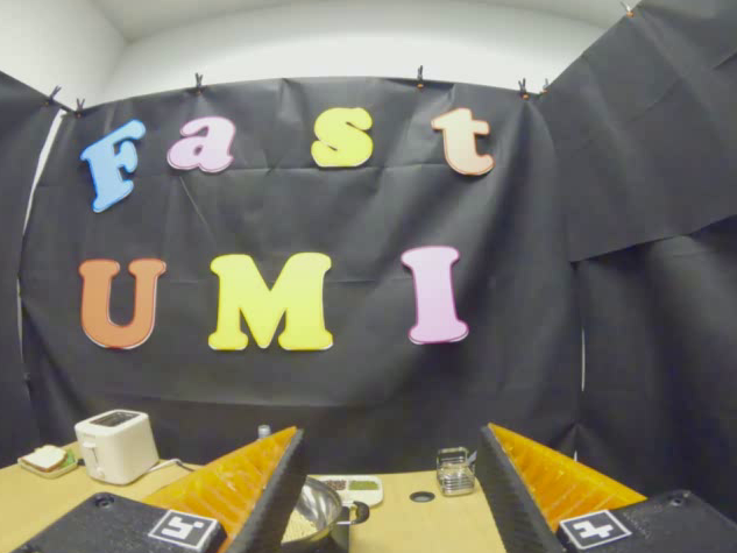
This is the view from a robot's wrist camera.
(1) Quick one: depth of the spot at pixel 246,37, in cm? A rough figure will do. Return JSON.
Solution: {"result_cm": 130}
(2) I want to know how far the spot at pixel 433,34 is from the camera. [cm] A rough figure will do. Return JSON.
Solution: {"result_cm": 139}
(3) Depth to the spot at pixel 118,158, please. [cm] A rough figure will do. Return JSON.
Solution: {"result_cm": 102}
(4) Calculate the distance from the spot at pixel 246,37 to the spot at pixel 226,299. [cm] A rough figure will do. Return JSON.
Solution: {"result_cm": 135}
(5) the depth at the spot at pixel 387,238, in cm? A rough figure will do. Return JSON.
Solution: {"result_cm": 109}
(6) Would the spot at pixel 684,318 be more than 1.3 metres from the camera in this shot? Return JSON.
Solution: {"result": false}
